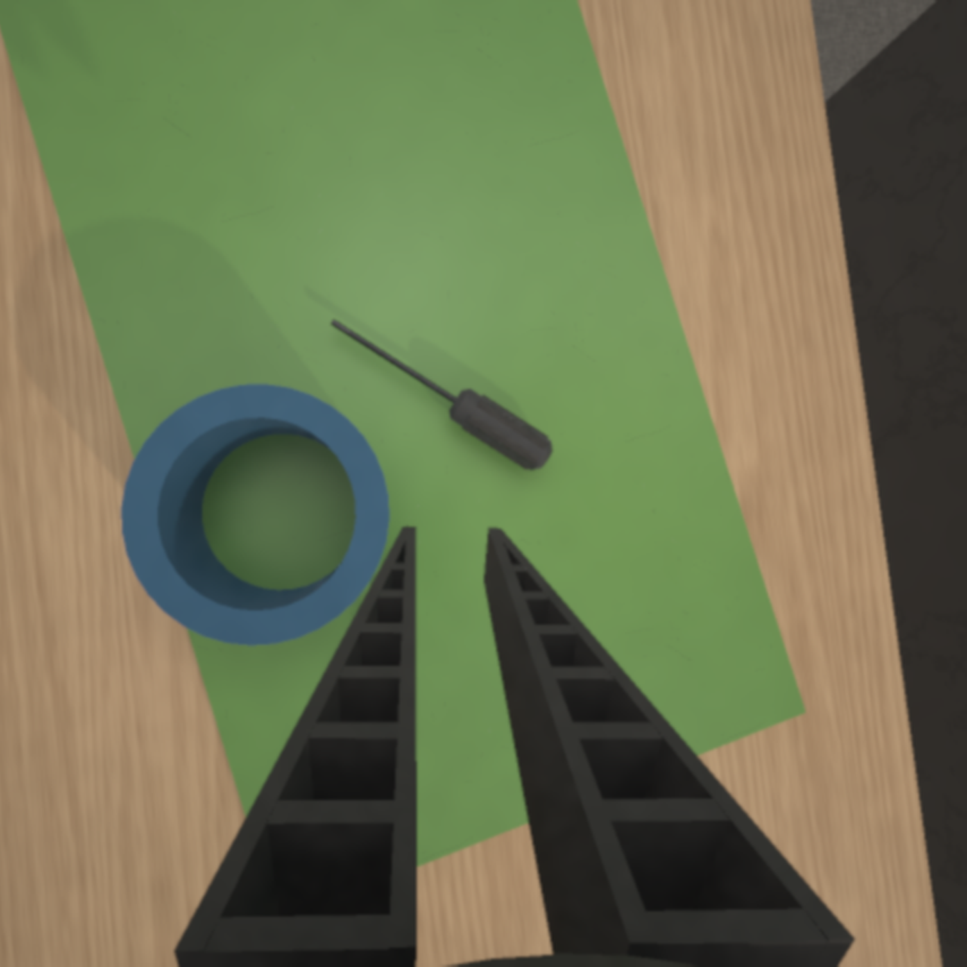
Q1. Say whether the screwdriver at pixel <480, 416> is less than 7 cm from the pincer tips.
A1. No.

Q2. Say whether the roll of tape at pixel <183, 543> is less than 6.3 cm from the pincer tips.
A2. No.

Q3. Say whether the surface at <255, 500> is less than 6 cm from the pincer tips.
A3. No.

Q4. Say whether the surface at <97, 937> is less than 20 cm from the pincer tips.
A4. No.

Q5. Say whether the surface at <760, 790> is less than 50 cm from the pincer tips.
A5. Yes.

